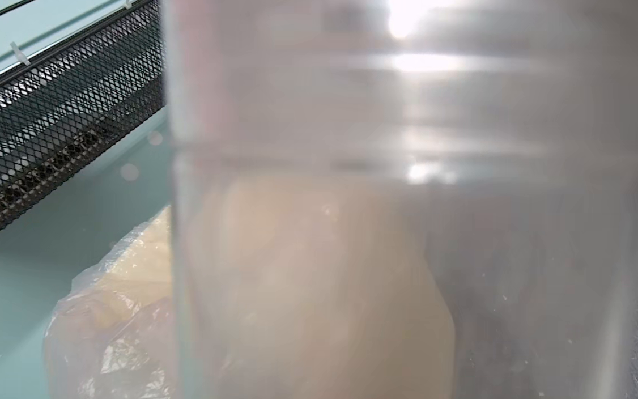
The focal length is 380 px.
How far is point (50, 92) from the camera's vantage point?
51.4 cm

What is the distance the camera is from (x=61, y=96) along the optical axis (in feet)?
1.71

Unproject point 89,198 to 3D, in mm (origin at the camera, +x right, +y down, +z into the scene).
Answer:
(-294, 0, 569)

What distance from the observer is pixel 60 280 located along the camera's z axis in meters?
0.54

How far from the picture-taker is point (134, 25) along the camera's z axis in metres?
0.57

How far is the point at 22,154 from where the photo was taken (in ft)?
1.23

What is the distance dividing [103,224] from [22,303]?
0.384ft

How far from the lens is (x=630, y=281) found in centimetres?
31.0

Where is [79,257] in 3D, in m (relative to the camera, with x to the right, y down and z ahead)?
(-0.302, 0.072, 0.557)

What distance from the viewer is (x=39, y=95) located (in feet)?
1.67

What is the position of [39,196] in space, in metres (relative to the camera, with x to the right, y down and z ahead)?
(-0.235, -0.001, 0.380)

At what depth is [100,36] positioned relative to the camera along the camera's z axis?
54.8 centimetres

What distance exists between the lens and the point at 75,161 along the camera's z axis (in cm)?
39.9
